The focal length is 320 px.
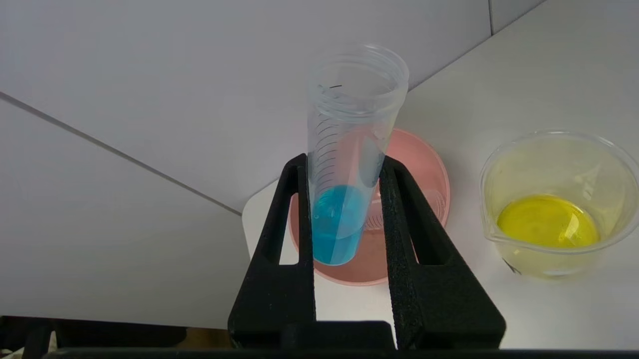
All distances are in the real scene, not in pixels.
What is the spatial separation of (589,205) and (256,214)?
1.180 ft

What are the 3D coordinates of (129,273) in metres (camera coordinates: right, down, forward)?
(-0.300, 0.156, 0.514)

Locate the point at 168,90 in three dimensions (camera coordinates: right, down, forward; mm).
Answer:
(-138, -81, 300)

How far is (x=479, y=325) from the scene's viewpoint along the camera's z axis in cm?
6.4

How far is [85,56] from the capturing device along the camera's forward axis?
10.02 inches

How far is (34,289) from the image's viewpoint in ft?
1.497

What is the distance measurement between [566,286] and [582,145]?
0.118 meters

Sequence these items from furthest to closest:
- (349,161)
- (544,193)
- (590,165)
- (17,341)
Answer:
(17,341), (544,193), (590,165), (349,161)

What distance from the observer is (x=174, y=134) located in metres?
0.339

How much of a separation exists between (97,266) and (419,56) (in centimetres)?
52.5

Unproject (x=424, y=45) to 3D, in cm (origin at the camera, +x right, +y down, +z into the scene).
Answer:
(12.3, -14.9, 36.3)

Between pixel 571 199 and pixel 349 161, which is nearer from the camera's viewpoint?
pixel 349 161

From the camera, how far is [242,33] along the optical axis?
0.932 feet

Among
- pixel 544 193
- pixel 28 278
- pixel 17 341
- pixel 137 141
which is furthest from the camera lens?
pixel 17 341

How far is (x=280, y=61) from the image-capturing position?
317 mm

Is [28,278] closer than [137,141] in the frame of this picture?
No

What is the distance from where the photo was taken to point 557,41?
0.339 meters

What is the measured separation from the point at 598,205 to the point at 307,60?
0.949 ft

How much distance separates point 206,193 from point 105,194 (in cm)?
11.3

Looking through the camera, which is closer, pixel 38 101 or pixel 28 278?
pixel 38 101

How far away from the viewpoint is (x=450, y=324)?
6.4 centimetres

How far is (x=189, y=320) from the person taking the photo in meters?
0.763

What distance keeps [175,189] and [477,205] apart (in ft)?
1.125
